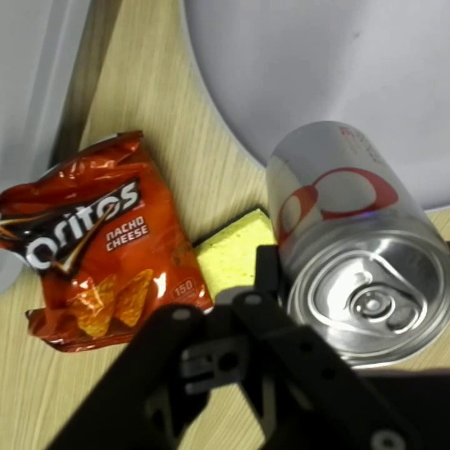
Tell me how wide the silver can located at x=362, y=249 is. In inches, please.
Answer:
2.1
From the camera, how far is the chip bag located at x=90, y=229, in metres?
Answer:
0.243
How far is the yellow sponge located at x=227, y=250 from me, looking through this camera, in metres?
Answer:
0.308
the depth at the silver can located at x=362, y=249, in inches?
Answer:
5.4
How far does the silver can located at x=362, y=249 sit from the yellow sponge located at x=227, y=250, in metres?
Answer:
0.181
